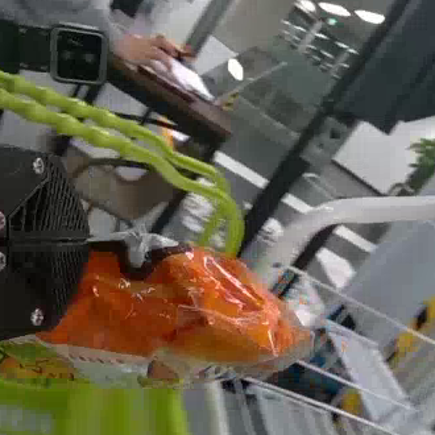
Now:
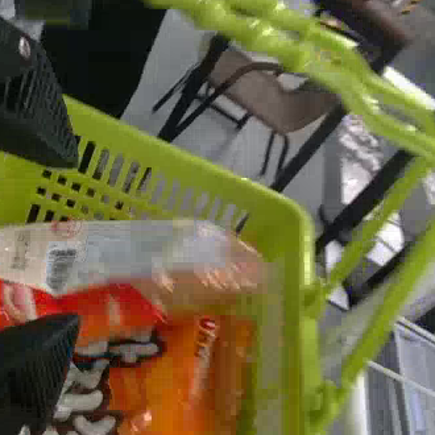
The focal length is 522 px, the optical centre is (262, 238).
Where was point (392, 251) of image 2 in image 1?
hidden
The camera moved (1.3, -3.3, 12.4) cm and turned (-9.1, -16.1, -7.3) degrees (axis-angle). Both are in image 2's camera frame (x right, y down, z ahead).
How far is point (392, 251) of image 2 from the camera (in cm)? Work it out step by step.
In image 1: hidden, so can't triangulate
Estimated depth: about 246.1 cm
